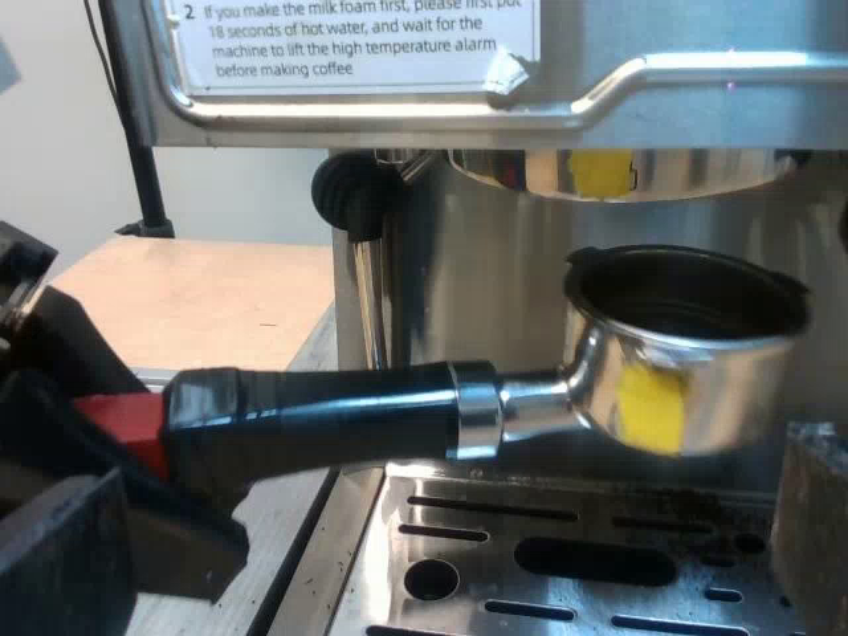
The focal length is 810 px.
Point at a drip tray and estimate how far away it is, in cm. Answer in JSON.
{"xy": [557, 557], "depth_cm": 29.5}
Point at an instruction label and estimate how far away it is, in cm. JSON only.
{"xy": [345, 40], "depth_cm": 14.9}
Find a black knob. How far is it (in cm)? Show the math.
Location: (351, 191)
Edges: (318, 169), (389, 211)
Size in the image = √((389 − 318)² + (211 − 169)²) = 82 px
Physical size ≈ 2.8 cm
Depth = focal length × physical size / size in the image = 810 × 2.8 / 82 = 27.7 cm
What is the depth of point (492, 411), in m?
0.210
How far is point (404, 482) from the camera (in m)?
0.332
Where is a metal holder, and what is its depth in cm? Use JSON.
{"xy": [684, 365], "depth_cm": 18.9}
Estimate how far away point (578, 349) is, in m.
0.208
